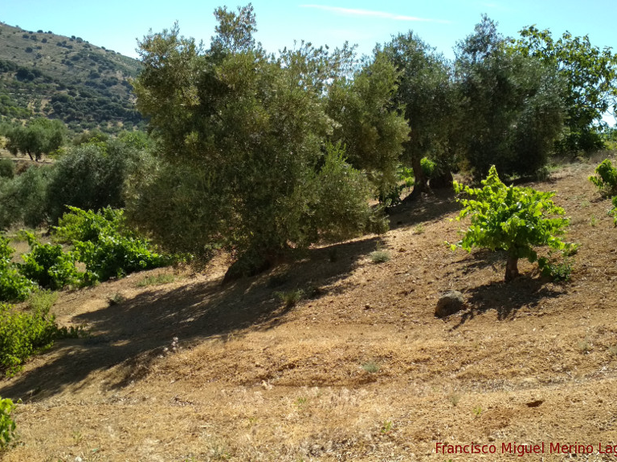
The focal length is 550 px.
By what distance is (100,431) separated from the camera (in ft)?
17.8

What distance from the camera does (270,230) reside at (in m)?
10.4

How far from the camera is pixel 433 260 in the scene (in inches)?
379

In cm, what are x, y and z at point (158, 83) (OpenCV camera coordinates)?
(-286, -284, 1076)

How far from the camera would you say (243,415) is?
17.7ft

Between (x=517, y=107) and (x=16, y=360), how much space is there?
15.7 m

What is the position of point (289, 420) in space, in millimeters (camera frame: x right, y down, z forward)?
(-170, 1750, 5099)

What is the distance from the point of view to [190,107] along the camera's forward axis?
1083 cm

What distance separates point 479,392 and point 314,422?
1.54m

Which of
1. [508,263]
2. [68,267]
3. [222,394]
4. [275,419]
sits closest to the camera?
[275,419]

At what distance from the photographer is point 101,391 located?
7.08 m

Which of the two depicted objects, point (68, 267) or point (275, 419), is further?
point (68, 267)

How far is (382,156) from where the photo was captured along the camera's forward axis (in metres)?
13.8

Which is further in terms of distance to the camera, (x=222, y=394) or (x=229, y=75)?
(x=229, y=75)

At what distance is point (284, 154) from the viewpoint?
10.4m

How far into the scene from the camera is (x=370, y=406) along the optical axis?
5.08 metres

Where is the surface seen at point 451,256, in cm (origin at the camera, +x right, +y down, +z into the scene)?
(252, 45, 960)

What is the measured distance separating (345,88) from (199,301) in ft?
20.3

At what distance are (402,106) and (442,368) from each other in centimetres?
987

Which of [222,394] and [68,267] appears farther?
[68,267]

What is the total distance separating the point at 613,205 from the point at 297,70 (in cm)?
667

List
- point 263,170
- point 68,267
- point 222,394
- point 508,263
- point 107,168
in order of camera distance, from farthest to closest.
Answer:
point 107,168, point 68,267, point 263,170, point 508,263, point 222,394

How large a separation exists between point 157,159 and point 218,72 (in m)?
2.98
